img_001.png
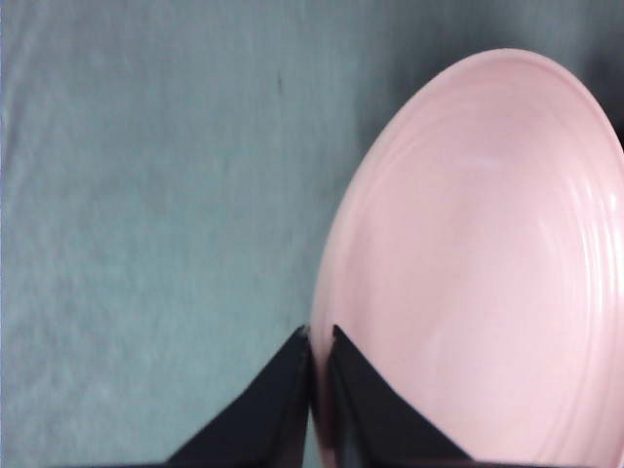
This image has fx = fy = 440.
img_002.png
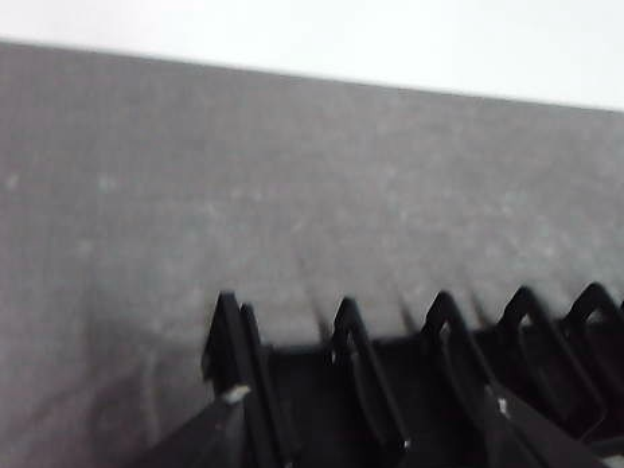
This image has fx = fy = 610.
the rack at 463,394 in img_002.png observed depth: 15.9 inches
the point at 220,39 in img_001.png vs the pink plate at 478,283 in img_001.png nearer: the pink plate at 478,283 in img_001.png
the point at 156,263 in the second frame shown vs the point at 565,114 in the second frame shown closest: the point at 156,263 in the second frame shown
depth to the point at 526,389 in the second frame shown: 17.4 inches
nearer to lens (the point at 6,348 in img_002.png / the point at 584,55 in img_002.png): the point at 6,348 in img_002.png
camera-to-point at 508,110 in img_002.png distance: 30.8 inches
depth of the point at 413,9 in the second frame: 26.7 inches
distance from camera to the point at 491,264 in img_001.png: 7.3 inches
